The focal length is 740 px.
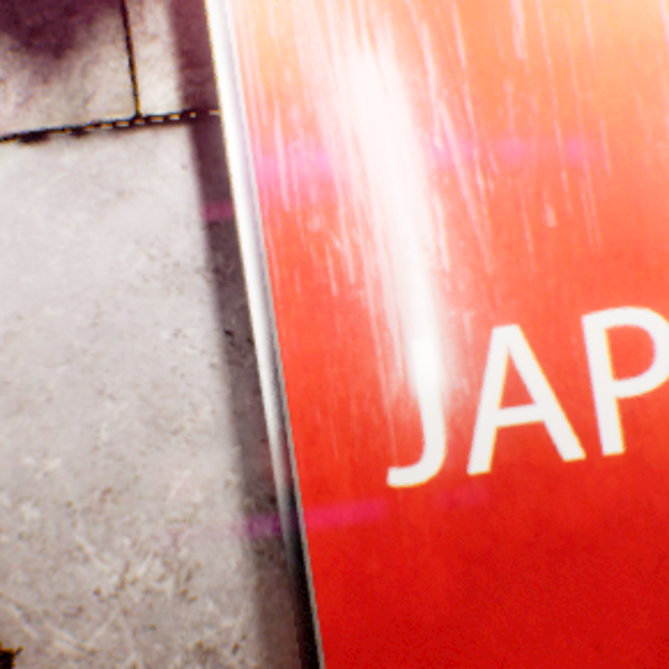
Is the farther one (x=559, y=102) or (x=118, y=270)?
(x=118, y=270)

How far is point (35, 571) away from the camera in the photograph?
3023 mm

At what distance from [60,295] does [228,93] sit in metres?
1.18

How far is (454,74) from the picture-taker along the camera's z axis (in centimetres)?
253

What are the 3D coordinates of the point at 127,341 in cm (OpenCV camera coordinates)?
(-89, 3, 308)

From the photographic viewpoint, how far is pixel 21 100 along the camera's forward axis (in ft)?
9.97

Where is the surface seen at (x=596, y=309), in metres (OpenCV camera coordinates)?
(0.86, -0.08, 2.53)

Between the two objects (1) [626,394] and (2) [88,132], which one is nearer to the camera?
(1) [626,394]

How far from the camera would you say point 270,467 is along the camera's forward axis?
3.11 m

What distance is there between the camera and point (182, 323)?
3100mm

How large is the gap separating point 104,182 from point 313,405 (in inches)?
56.0

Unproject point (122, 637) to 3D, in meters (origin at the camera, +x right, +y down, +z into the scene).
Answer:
(-0.90, 1.28, 3.03)

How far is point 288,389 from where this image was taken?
8.03 feet

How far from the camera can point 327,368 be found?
2.46 metres

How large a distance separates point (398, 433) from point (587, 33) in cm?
149

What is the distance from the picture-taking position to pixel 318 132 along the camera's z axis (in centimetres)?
249

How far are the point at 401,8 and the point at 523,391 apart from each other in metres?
1.36

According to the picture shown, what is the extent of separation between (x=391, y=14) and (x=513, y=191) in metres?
0.73

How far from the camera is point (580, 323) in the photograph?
253cm

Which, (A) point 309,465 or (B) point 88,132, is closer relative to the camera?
(A) point 309,465

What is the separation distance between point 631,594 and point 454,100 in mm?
1744
